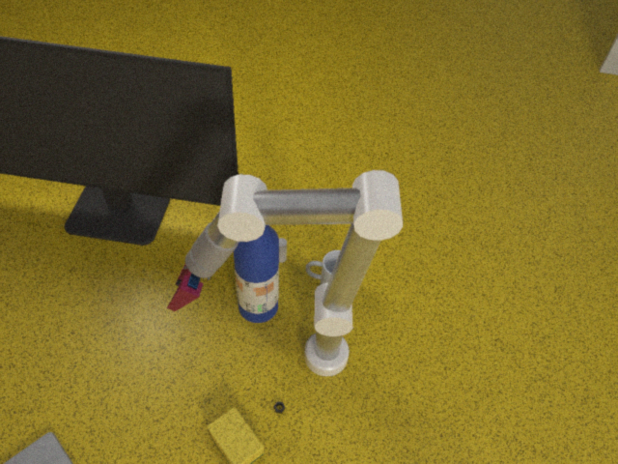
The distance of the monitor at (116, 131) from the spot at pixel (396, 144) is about 775 mm.
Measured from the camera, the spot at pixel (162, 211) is 1415 mm away.
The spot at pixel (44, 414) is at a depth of 1099 mm.
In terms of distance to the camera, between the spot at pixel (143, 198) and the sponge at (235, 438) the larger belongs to the spot at pixel (143, 198).
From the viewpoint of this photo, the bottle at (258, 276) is 1108 mm away.
